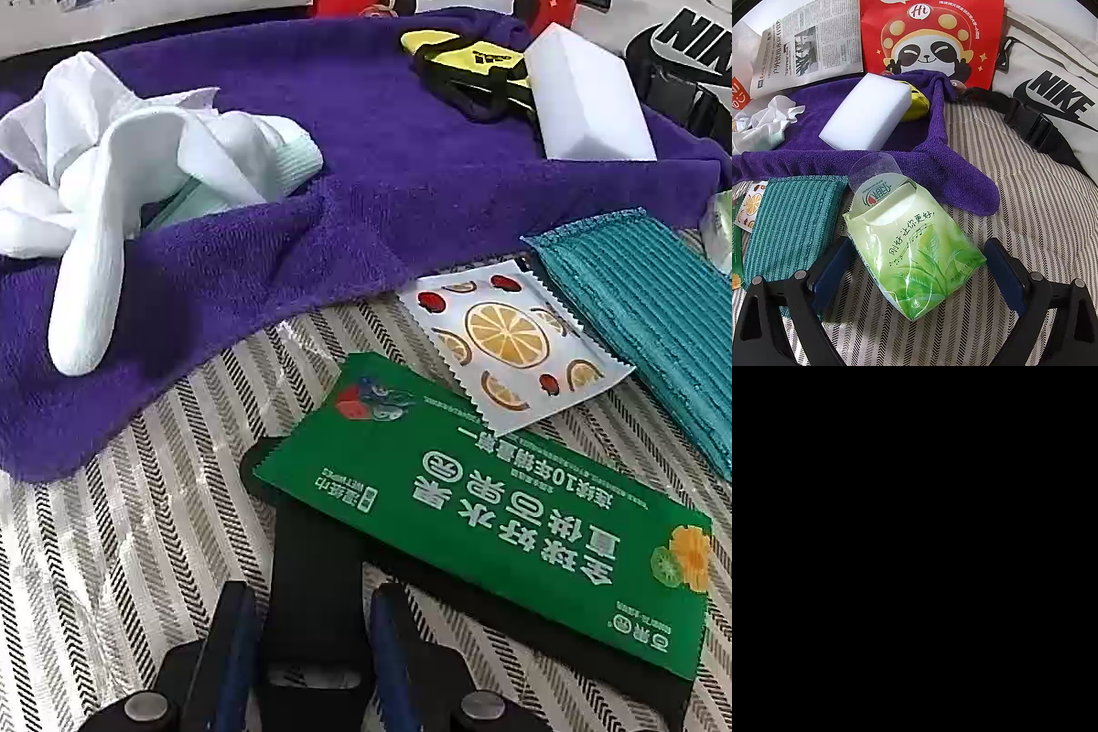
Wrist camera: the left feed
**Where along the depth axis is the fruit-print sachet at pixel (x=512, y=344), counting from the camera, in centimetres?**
17.6 centimetres

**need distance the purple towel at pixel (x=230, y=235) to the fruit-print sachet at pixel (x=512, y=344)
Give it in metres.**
0.092 metres

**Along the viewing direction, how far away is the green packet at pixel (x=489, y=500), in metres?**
0.138 metres

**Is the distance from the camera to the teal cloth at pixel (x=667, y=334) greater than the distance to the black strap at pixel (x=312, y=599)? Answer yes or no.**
Yes

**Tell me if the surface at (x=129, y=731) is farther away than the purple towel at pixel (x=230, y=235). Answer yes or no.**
No

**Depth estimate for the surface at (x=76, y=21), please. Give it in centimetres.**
23.7 centimetres

